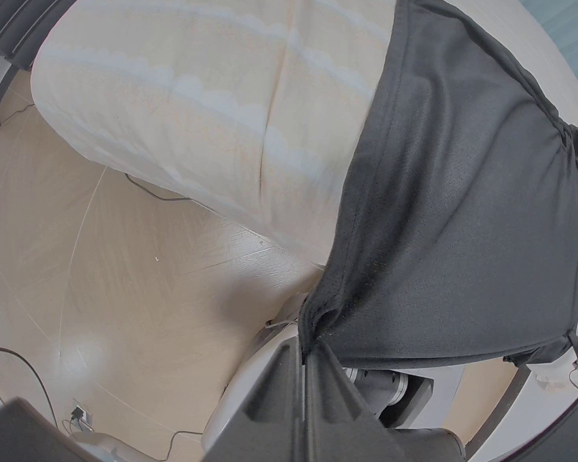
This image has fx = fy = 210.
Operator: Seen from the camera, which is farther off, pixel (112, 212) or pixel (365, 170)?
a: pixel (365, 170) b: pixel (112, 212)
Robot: b
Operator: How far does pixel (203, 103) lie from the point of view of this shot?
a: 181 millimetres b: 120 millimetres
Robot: b
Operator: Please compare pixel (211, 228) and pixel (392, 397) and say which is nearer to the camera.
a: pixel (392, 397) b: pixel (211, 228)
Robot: a
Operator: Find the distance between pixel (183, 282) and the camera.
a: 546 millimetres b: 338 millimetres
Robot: a
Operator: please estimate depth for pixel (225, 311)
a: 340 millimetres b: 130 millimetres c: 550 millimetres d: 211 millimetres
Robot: c
